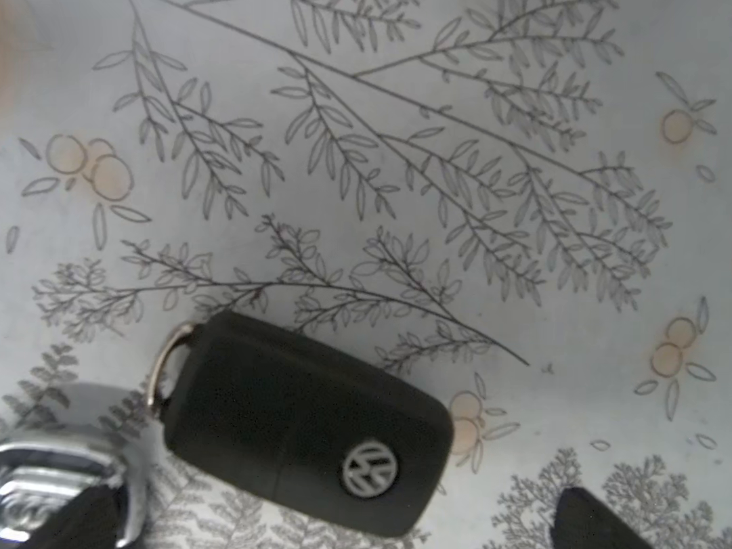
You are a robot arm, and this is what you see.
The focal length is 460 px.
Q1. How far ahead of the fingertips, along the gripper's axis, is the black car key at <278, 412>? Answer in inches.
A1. 0.4 in

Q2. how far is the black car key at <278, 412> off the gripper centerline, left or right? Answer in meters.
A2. Left: 0.012 m

